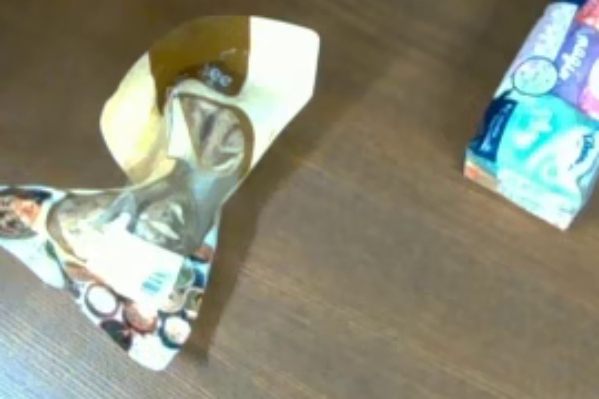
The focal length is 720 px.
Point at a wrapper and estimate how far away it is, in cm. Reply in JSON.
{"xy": [114, 244], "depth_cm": 40.6}
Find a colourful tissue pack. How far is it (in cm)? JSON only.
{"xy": [537, 151], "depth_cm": 39.8}
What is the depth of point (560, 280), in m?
0.43
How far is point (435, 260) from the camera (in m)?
0.44
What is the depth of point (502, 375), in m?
0.41
